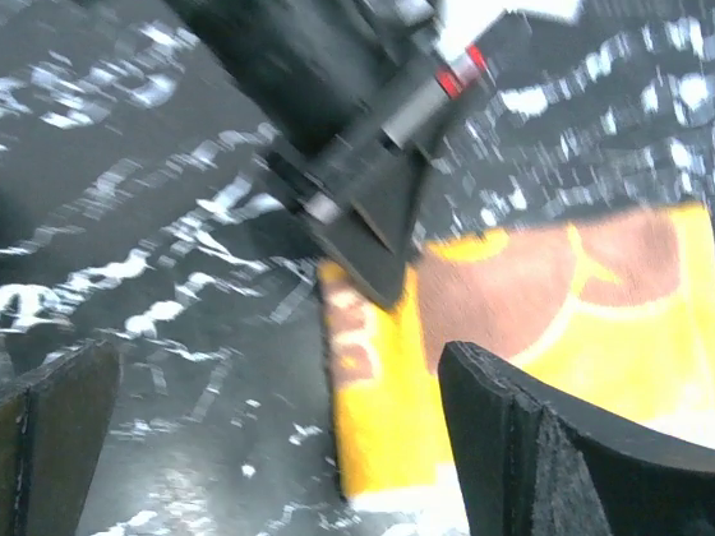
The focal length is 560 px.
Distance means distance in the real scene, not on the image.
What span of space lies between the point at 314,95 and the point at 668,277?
0.690 feet

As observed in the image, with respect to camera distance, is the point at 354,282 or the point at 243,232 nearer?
the point at 354,282

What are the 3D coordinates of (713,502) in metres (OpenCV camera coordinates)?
(0.034, 0.023, 0.056)

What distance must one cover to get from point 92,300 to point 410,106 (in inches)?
7.75

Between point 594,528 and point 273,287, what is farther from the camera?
point 273,287

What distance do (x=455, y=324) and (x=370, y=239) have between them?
0.07m

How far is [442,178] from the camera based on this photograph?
1.095 feet

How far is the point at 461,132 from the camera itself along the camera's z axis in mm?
344

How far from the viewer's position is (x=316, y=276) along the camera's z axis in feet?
1.01

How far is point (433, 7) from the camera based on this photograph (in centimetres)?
23.1

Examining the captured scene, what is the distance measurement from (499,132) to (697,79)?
136mm

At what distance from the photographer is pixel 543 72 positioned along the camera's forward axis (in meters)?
0.36

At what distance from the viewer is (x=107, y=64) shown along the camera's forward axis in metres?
0.33

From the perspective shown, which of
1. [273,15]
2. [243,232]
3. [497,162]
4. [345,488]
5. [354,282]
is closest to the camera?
[273,15]

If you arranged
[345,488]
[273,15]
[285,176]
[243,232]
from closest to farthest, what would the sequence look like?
[273,15] → [285,176] → [345,488] → [243,232]

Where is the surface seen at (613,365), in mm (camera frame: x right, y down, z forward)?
(130, 50, 293)

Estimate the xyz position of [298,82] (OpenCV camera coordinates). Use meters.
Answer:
(-0.023, -0.070, 0.210)

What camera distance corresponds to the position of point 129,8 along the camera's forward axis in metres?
0.34

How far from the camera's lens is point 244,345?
0.29 m

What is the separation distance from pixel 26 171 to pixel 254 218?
137 millimetres

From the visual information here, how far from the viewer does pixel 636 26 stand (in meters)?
0.38

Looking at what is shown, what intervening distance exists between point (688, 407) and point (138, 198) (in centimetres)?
31.2
